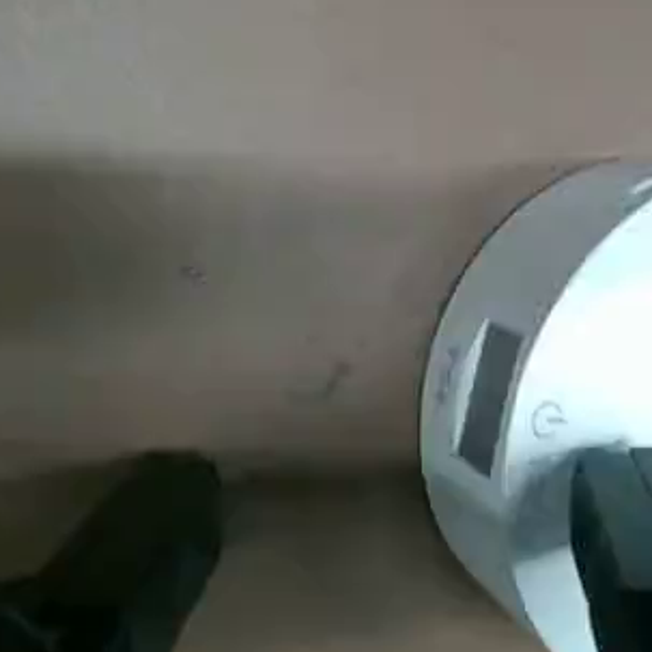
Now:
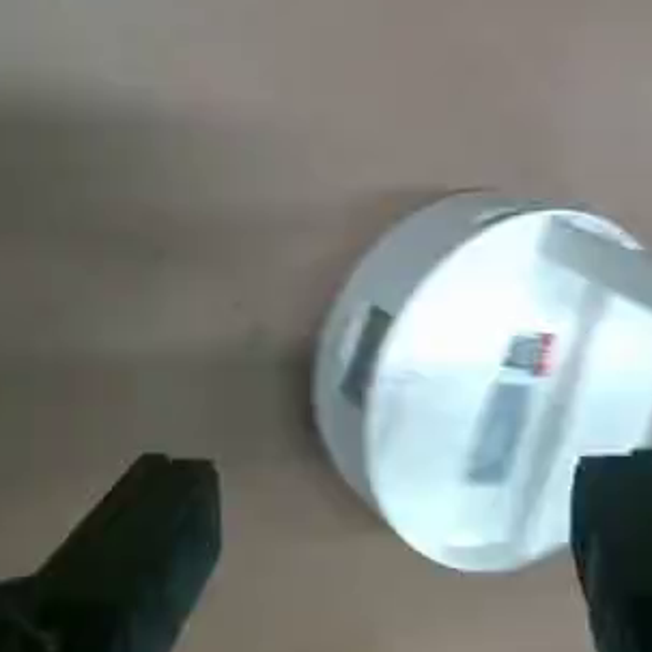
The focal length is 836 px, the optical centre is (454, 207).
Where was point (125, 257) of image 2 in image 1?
[144, 278]
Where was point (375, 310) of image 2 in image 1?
[497, 331]
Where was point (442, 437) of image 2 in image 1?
hidden
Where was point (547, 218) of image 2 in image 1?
out of view
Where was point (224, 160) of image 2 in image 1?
[271, 135]
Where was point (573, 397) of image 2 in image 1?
out of view
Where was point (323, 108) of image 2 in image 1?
[402, 58]
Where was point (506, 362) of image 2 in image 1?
out of view
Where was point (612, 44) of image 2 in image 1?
out of view
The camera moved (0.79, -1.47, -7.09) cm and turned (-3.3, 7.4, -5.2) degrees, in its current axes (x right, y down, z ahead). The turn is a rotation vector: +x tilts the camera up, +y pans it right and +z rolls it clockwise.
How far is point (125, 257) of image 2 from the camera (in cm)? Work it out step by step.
Match in image 1: (144, 278)
Lens distortion: small
Corrected for the turn = (144, 278) rotated by (3.3, -7.4, 5.2) degrees = (12, 197)
Shift in x = 12 - 125 = -113 px
Pixels from centre = 12 - 454 = -442 px
Depth = (focal length × move right - pixels from centre × move ahead) / shift = (836 × 0.79 - (-442) × (-7.09)) / (-113) = (660.44 - 3133.78) / (-113) = -2473.34 / (-113) = 21.9 cm
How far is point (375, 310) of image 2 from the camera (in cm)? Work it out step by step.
Match in image 1: (497, 331)
Lens distortion: small
Corrected for the turn = (497, 331) rotated by (3.3, -7.4, 5.2) degrees = (380, 281)
Shift in y = 281 - 310 = -29 px
Pixels from centre = 281 - 207 = 74 px
Depth = (focal length × move down - pixels from centre × move ahead) / shift = (836 × (-1.47) - 74 × (-7.09)) / (-29) = (-1228.92 - (-524.66)) / (-29) = -704.26 / (-29) = 24.3 cm
